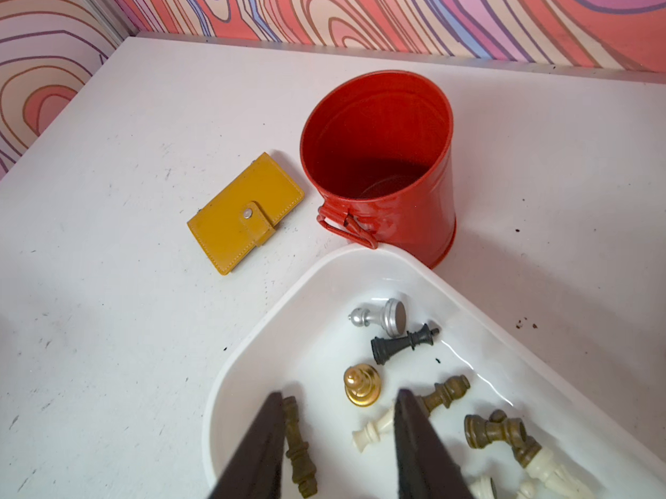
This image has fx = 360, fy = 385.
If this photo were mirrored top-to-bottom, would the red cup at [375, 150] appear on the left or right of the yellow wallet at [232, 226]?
Right
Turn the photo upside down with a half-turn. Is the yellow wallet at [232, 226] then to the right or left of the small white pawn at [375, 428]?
Right
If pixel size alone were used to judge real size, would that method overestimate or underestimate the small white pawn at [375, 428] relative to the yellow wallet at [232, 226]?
Overestimate
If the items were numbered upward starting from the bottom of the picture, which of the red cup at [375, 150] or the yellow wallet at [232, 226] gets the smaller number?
The yellow wallet
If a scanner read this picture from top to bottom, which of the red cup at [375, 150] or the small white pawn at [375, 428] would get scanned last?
The small white pawn
